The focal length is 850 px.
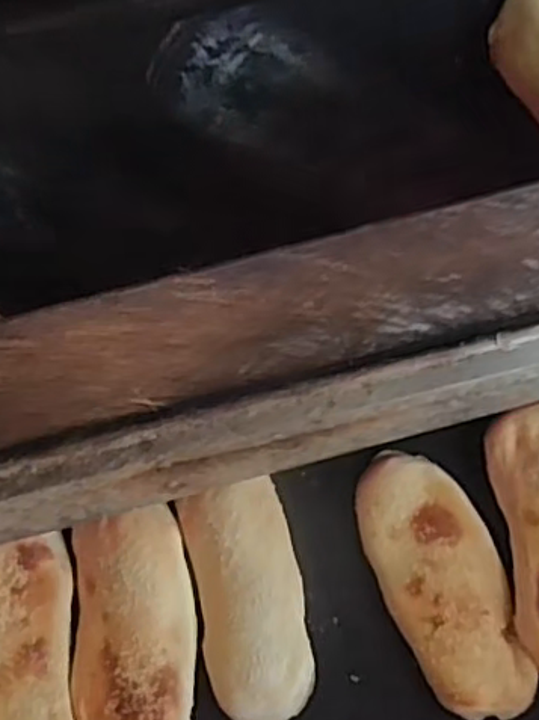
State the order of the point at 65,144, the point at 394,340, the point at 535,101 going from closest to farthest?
1. the point at 65,144
2. the point at 535,101
3. the point at 394,340

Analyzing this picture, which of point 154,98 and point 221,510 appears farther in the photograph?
point 221,510

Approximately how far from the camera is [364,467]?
0.637 meters

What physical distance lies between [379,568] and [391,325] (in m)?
0.218

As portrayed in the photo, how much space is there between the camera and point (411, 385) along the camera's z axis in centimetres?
52.3

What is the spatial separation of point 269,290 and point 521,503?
0.332 m

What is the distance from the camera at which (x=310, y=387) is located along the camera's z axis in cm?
51.9

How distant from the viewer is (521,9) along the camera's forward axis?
0.397 meters

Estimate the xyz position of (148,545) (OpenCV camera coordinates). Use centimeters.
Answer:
(-8.5, 13.0, 58.5)

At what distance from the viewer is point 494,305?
0.489 meters

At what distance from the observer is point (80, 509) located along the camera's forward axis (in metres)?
0.552

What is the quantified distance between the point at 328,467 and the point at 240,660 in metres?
0.156

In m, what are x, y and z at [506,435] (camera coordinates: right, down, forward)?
(0.172, 0.056, 0.631)

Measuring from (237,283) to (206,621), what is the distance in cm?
33.3

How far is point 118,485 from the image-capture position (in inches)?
21.03

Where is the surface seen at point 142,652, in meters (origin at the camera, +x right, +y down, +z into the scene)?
(-0.089, 0.205, 0.573)

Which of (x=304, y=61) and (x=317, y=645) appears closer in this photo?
(x=304, y=61)

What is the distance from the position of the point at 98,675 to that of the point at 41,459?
0.594 ft

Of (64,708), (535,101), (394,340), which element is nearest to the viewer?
(535,101)

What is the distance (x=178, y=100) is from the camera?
40.1cm

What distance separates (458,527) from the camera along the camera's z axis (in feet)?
2.011

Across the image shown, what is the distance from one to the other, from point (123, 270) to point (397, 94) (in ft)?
0.527
